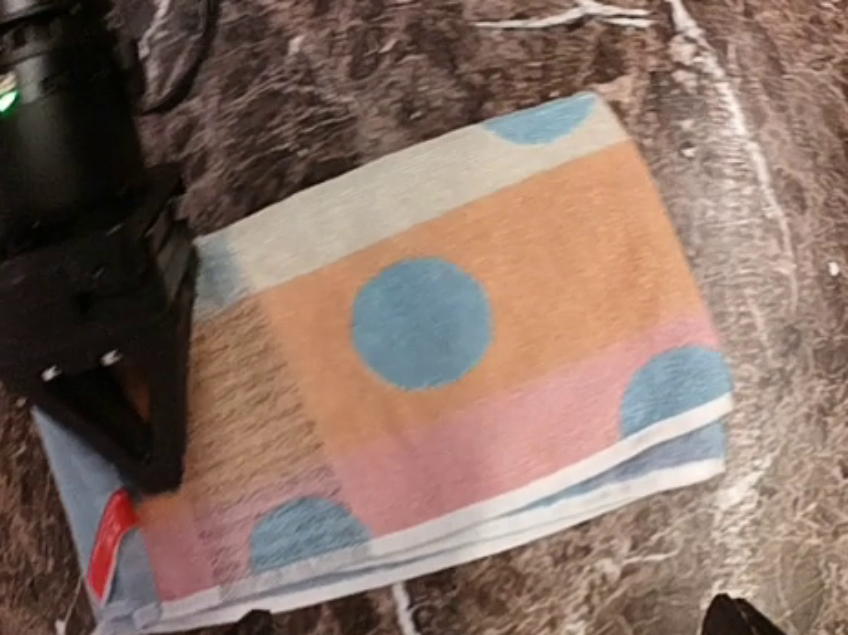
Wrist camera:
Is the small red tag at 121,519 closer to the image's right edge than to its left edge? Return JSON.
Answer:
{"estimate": "no"}
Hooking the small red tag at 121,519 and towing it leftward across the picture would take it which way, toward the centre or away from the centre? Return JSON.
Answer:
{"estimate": "away from the centre"}
